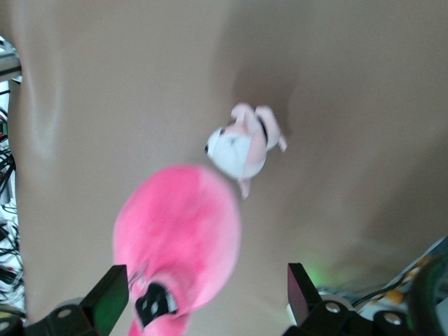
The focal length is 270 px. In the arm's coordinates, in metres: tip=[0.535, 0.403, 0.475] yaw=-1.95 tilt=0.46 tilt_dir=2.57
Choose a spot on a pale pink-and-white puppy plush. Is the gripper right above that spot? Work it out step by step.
Pale pink-and-white puppy plush: at (236, 147)
Going straight down, the gripper lands at: (238, 76)
Gap right in the image ≈ 0.005 m
Gap up in the image ≈ -0.083 m
Image right, in the arm's axes = (cos(yaw), sin(yaw)) = (cos(-1.95), sin(-1.95)) = (-0.370, -0.929)
Image up, in the arm's axes = (-sin(yaw), cos(yaw)) = (0.929, -0.370)
Move = gap right × image right + gap up × image up = 0.005 × (-0.370, -0.929) + (-0.083) × (0.929, -0.370) = (-0.079, 0.026) m
Target = tip + move = (0.535, 0.403) + (-0.079, 0.026) = (0.456, 0.429) m
Length of the move = √((-0.079)² + 0.026²) = 0.083 m
Lined up (within 0.02 m)? 0.083 ≥ 0.02, so no
